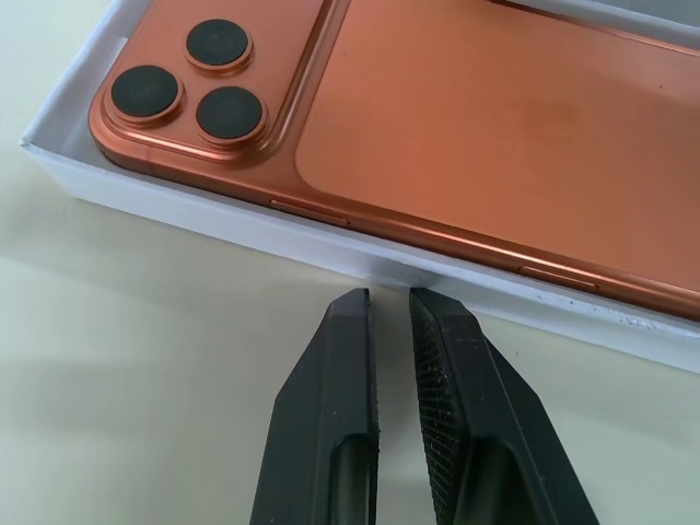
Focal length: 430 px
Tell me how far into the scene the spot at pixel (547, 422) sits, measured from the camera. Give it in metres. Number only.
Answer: 0.062
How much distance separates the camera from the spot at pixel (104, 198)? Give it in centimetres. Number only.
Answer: 9.9
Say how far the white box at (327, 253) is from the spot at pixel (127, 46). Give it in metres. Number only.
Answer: 0.062
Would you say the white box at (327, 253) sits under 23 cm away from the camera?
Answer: yep
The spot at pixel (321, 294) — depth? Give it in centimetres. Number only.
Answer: 10.2
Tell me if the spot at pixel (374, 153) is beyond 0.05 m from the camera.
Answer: yep
